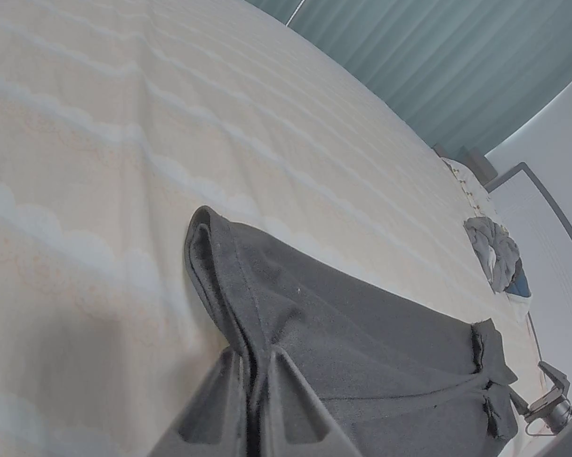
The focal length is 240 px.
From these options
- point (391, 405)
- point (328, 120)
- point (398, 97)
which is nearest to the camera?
point (391, 405)

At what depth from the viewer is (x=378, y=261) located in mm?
243

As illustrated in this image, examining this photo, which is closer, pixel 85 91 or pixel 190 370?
pixel 190 370

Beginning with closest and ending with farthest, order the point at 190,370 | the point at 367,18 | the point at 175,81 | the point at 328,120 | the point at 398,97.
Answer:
the point at 190,370
the point at 175,81
the point at 328,120
the point at 367,18
the point at 398,97

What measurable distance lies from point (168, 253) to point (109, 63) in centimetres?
17.7

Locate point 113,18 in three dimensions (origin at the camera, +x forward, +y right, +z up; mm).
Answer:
(183, -192, 249)

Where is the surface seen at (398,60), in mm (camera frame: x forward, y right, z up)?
(1243, 706, 993)

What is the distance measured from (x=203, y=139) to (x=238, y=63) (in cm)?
21.2

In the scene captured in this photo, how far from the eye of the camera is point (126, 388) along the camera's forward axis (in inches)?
2.79

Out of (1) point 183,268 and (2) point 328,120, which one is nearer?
(1) point 183,268

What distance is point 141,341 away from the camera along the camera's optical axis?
8.3 cm

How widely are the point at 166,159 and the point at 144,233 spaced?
54 mm

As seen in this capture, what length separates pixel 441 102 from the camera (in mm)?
1408

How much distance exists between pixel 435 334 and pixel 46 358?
0.31m

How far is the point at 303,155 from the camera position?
25.3cm

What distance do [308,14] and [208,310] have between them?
157.8cm

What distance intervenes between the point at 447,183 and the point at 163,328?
3.752 feet

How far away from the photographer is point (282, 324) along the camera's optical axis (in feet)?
0.39

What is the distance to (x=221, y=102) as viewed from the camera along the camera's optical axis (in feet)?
0.69

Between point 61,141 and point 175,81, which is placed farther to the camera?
point 175,81

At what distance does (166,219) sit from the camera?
11.6 centimetres

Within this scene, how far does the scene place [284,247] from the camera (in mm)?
154

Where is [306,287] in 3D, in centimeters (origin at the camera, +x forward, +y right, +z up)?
(14.7, 1.3, -3.6)
